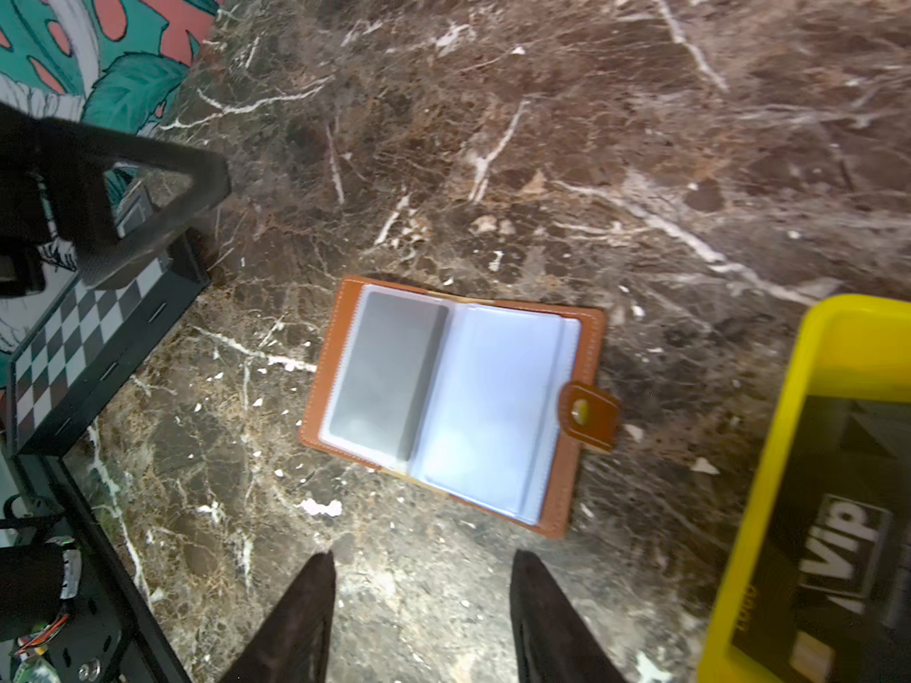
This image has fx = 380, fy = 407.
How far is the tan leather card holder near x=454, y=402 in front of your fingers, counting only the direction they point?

4.5 inches

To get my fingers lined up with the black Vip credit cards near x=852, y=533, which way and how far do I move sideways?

5.3 inches right

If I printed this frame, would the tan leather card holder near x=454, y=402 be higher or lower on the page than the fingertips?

Higher

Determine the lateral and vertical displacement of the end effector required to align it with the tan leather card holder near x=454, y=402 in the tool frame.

0.8 inches right / 1.1 inches down

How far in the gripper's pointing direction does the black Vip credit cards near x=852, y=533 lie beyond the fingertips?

0.8 inches

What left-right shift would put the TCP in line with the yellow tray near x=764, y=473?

4.4 inches right

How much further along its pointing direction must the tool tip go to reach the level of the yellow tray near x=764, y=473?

1.2 inches

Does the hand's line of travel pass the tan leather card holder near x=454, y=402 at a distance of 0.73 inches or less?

No

